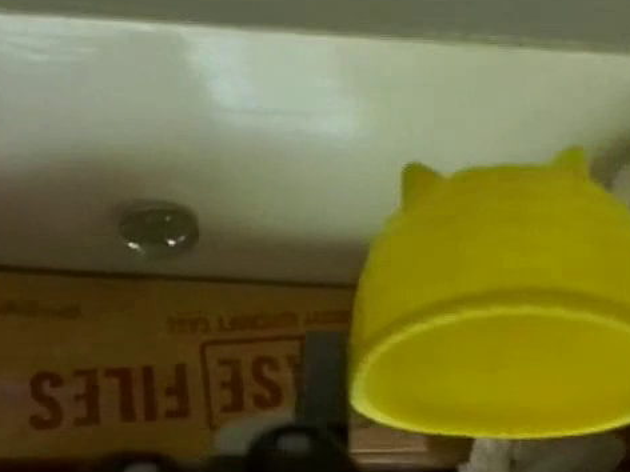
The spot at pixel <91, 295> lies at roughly 263 millimetres from the camera.
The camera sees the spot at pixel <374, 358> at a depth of 145 millimetres.
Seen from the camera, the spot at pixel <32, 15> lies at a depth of 178 millimetres.
